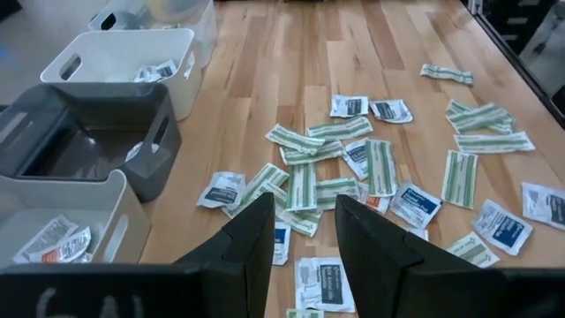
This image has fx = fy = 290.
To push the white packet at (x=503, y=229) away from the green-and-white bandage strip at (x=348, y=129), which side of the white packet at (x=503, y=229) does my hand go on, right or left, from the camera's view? Left.
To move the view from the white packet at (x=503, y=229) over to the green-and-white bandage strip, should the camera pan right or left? Left.
